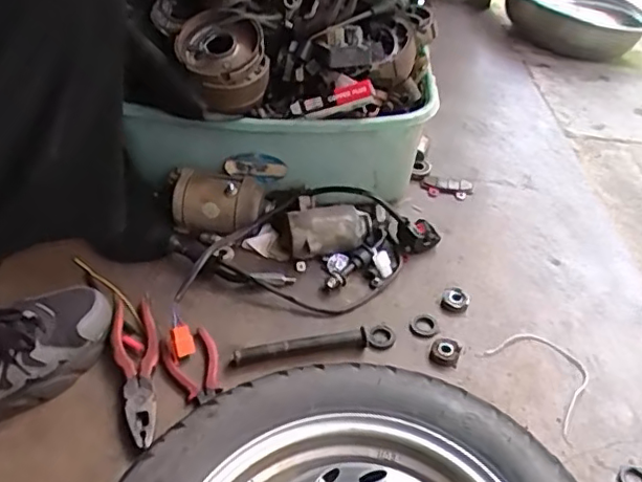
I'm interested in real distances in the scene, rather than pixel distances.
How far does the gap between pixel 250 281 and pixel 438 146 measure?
455 mm

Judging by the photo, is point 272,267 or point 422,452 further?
point 272,267

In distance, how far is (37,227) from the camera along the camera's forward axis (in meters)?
0.454

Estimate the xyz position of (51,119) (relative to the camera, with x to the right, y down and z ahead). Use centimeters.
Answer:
(-16.4, -7.4, 38.4)

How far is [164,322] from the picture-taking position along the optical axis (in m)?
0.729

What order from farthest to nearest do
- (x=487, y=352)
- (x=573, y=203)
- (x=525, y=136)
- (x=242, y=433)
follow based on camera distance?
(x=525, y=136) → (x=573, y=203) → (x=487, y=352) → (x=242, y=433)

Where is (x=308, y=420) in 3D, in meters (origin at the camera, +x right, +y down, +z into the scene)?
(-0.010, 0.148, 0.508)

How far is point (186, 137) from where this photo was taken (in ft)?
2.481

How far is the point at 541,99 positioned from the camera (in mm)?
1114

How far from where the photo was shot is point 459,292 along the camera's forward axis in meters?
0.738

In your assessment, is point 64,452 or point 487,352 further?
point 487,352

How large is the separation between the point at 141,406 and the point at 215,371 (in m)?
0.082

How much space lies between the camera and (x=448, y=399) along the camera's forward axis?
0.519 metres

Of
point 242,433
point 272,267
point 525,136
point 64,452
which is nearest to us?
point 242,433

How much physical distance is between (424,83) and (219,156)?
0.966 feet

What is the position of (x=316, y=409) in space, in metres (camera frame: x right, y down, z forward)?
(-0.003, 0.140, 0.512)

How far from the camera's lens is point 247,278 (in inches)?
29.27

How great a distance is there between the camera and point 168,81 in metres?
0.712

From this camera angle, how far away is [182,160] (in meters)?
0.803

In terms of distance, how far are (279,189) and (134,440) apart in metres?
0.364

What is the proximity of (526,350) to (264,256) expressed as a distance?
1.121 feet

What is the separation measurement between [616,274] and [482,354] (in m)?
0.236

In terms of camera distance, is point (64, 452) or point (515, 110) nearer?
point (64, 452)
